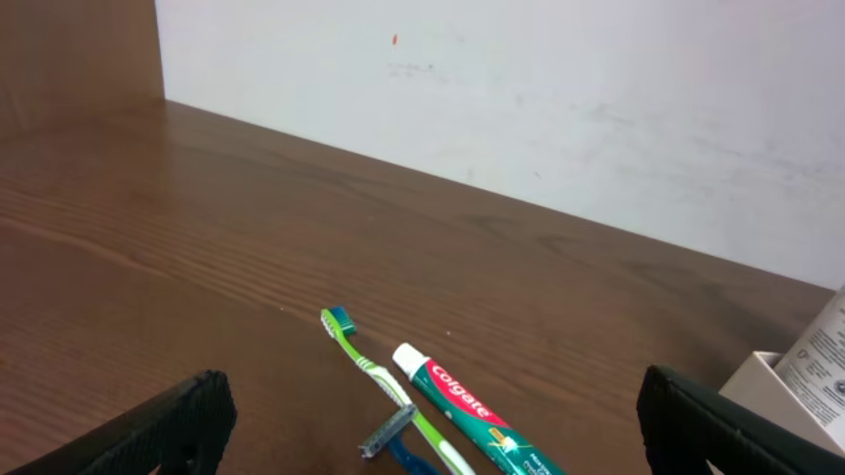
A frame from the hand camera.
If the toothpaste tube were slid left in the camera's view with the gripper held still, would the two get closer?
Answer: yes
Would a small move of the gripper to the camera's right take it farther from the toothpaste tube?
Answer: no
